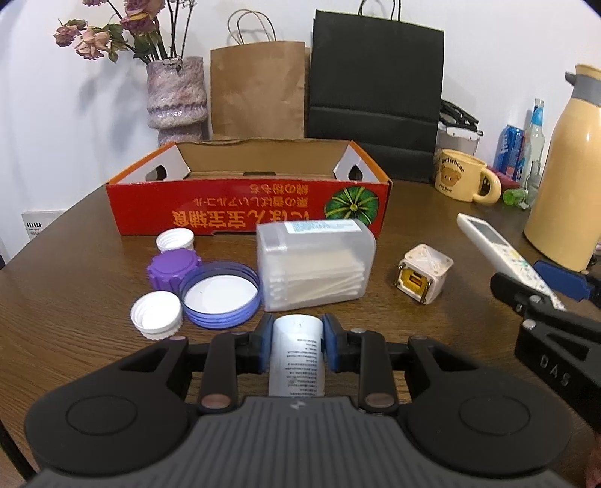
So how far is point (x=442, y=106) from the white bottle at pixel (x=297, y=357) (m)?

0.560m

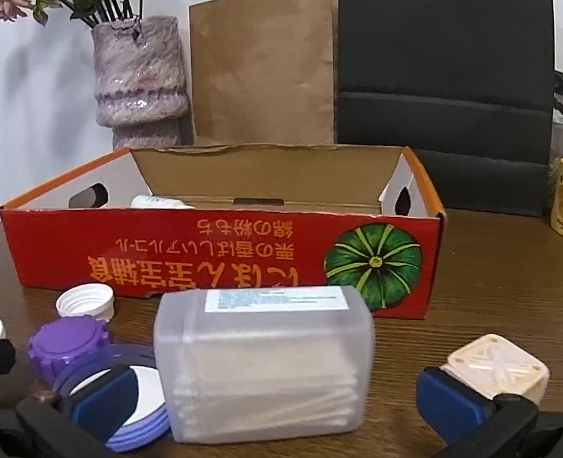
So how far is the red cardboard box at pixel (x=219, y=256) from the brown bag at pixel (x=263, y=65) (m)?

0.346m

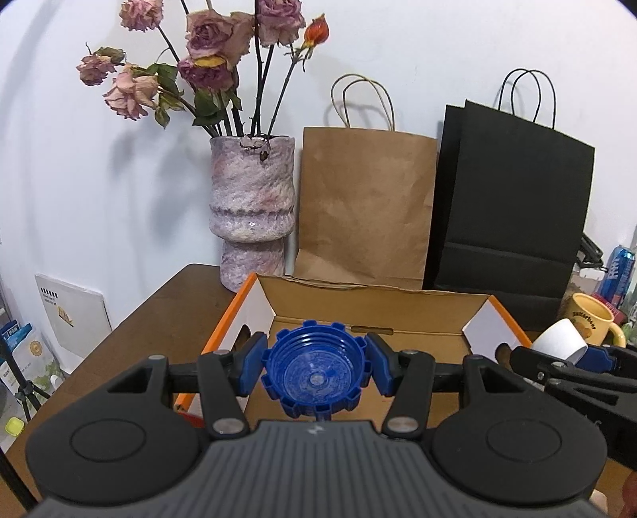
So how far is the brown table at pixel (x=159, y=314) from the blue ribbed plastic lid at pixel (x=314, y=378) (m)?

0.342m

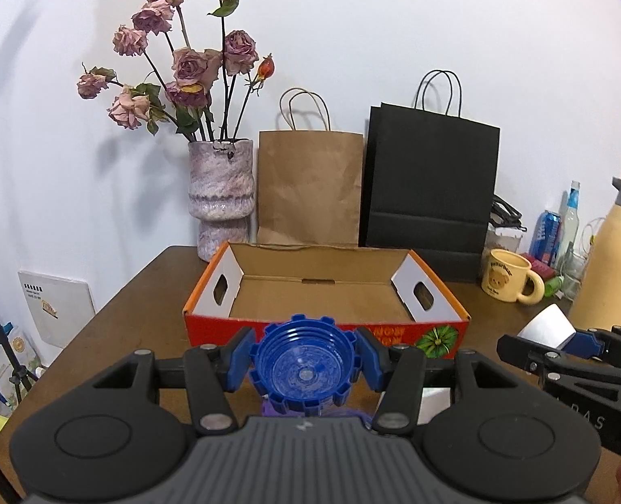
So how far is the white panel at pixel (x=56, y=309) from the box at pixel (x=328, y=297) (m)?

0.985m

